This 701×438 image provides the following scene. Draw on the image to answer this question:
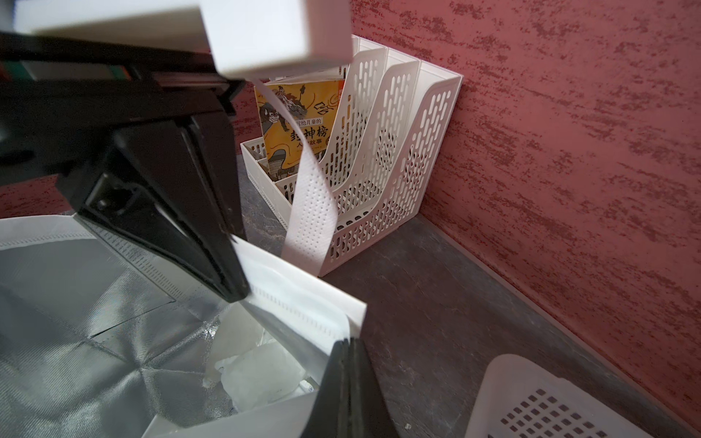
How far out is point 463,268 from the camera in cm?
46.4

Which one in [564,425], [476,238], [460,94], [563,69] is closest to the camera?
[564,425]

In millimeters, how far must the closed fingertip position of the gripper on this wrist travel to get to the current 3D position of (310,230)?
58

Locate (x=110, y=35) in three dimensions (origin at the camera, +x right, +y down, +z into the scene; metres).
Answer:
(-0.069, -0.049, 0.072)

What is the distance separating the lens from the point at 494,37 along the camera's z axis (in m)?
0.340

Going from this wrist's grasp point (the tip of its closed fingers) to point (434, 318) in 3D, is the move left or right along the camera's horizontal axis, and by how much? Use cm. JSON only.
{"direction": "right", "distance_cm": 14.1}

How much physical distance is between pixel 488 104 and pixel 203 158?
417 mm

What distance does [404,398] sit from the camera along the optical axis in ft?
1.053

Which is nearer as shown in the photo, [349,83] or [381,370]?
[381,370]

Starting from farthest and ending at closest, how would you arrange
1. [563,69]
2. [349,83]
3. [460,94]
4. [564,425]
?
1. [349,83]
2. [460,94]
3. [563,69]
4. [564,425]

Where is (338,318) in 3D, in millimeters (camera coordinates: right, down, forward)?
(-3, 38, 97)

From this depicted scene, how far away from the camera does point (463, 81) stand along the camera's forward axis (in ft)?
1.191

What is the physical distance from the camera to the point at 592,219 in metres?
0.335

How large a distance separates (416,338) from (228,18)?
0.407 m

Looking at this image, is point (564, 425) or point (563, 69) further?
point (563, 69)

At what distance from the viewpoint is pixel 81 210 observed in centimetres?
10.2

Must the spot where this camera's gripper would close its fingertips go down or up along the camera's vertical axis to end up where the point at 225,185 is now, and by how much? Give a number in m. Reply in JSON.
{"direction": "up", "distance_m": 0.063}

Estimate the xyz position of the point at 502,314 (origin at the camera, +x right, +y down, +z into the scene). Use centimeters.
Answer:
(25.8, 15.4, 40.5)

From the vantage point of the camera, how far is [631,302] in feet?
1.101

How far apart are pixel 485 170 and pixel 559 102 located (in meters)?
0.132

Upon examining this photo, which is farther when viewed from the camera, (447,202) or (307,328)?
(447,202)

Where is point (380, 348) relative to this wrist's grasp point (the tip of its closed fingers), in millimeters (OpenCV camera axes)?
(50, 133, 265)

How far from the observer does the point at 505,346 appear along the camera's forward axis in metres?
0.372

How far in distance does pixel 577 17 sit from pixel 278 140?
0.432 meters

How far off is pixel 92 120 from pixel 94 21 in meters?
0.025

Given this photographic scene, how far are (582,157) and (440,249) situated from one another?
247 mm

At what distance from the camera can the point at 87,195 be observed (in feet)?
0.311
